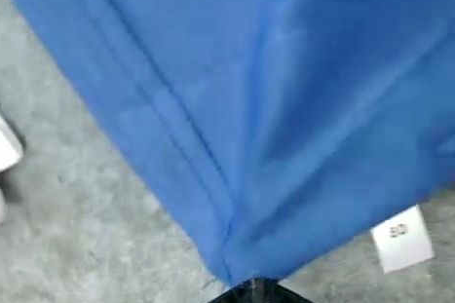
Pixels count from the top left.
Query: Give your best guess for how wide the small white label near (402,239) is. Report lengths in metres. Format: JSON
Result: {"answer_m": 0.017}
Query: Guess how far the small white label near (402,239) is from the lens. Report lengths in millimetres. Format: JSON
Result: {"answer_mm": 145}
